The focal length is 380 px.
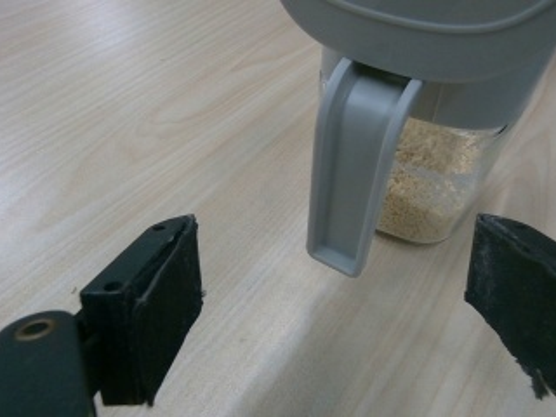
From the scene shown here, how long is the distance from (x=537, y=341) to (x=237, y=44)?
28.0cm

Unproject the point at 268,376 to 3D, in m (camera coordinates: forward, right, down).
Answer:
(0.137, -0.003, 0.061)

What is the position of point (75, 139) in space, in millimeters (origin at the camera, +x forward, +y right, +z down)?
(226, -116, -40)

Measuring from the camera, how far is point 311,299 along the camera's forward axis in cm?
15.5

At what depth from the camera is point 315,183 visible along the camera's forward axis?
116 millimetres

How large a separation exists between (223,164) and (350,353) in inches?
4.65

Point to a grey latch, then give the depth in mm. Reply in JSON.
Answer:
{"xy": [353, 165], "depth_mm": 108}

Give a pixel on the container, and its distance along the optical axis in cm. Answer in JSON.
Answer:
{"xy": [436, 186], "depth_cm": 14.0}

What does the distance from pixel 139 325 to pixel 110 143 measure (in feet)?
0.588

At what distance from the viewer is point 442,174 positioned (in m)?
0.136

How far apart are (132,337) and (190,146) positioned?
16.3 cm

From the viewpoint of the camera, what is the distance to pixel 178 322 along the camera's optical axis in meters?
0.085

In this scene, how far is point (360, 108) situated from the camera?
0.099 metres

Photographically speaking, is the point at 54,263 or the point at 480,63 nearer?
the point at 480,63

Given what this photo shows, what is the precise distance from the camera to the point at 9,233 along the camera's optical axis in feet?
0.603

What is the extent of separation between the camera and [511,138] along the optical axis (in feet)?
0.691

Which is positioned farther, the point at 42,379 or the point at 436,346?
the point at 436,346

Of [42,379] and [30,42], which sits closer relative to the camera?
[42,379]

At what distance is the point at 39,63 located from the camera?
0.928 feet
